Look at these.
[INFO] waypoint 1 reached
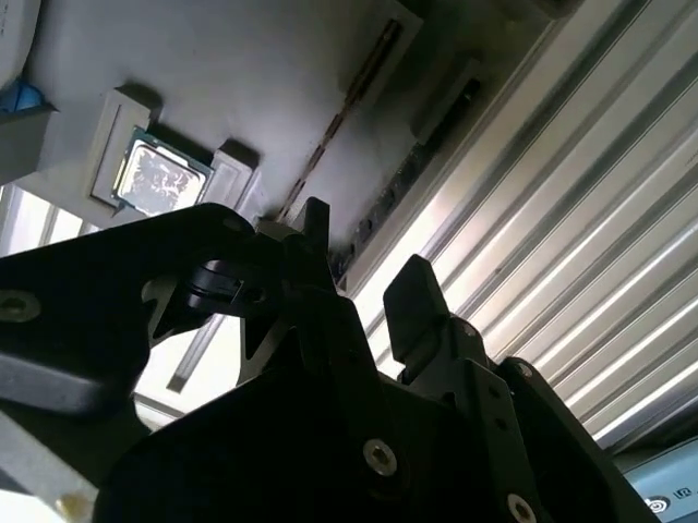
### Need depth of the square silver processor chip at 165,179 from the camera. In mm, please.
190 millimetres

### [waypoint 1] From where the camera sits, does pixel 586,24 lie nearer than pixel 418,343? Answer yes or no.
no

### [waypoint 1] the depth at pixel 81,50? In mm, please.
175 millimetres

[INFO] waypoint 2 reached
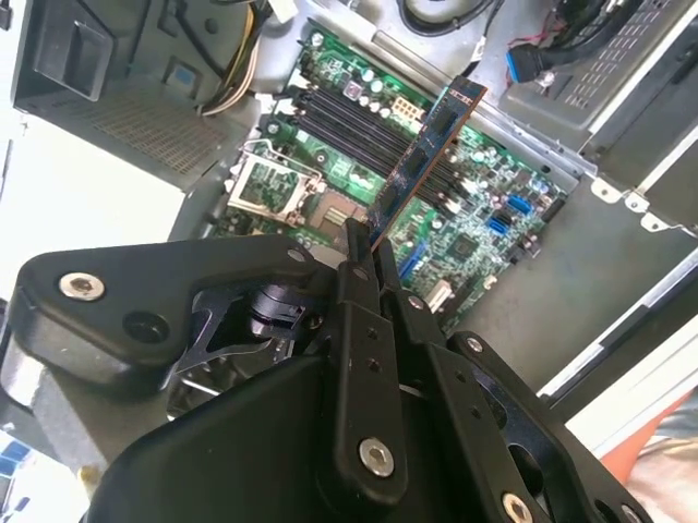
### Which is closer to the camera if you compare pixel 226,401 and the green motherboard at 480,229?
pixel 226,401

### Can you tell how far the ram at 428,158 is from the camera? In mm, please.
141 millimetres

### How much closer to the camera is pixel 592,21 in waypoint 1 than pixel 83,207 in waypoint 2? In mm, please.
45 millimetres

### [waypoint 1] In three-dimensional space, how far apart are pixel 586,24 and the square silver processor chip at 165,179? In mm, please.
188 millimetres

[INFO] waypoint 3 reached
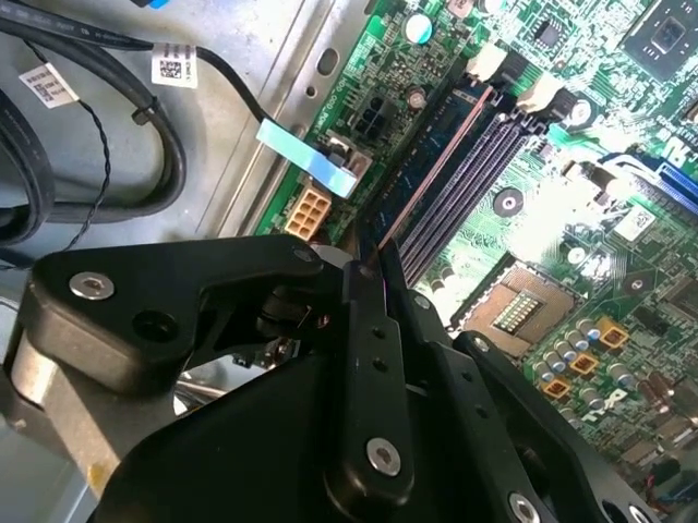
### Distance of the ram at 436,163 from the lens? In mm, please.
130 millimetres

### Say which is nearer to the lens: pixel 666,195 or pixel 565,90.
pixel 565,90

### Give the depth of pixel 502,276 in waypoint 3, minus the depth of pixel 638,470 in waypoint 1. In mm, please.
-85 millimetres

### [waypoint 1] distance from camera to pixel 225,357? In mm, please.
265 millimetres

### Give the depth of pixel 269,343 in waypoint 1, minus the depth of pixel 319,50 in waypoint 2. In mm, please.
-211 millimetres

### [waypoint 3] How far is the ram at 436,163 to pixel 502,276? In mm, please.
75 millimetres

